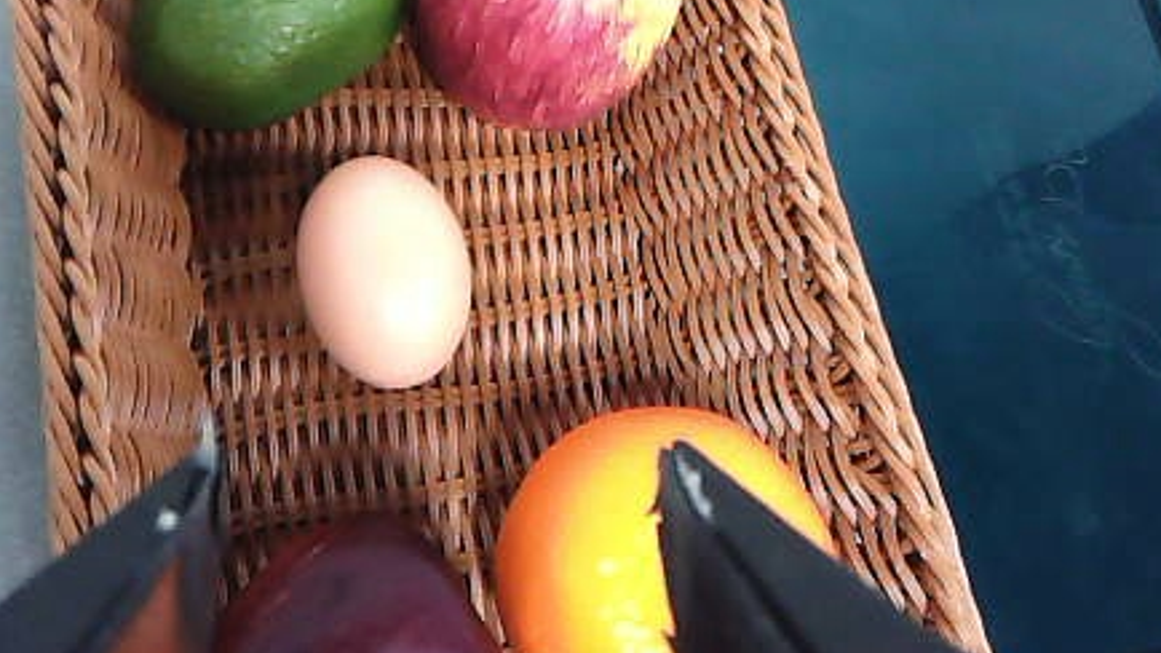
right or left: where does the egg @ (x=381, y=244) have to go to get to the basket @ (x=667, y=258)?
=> Right
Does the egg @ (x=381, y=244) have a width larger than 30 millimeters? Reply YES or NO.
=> YES
